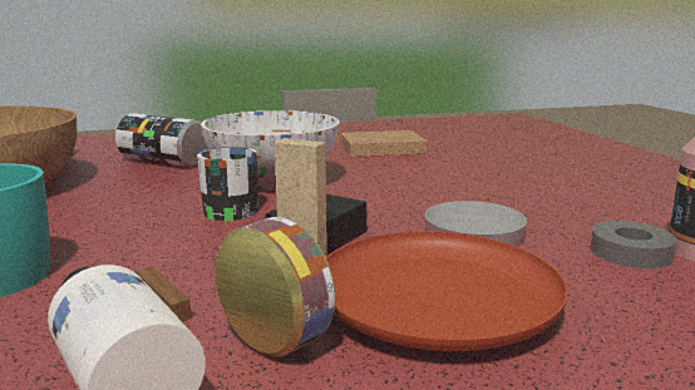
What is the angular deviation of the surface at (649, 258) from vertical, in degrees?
~0 degrees.
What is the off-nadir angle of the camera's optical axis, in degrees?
~73 degrees.
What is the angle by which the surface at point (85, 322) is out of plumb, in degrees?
~49 degrees.
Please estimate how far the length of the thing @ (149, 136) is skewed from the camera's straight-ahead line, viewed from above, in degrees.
~62 degrees.
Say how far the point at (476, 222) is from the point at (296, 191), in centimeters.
~21.1 centimetres.
